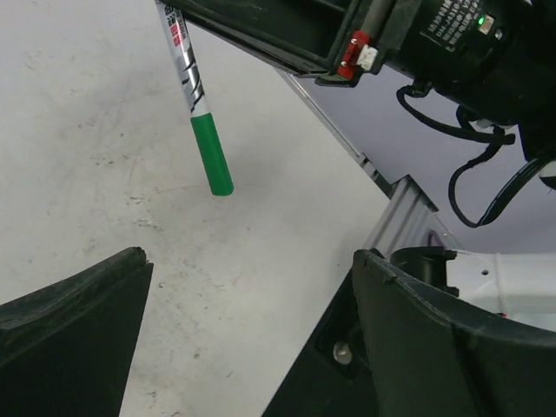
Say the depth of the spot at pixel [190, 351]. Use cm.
38.5 cm
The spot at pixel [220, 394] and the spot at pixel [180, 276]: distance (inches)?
5.1 in
